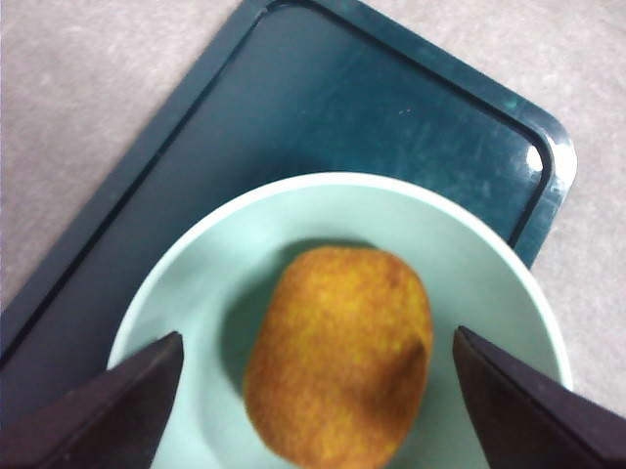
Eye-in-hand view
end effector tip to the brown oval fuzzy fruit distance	6 millimetres
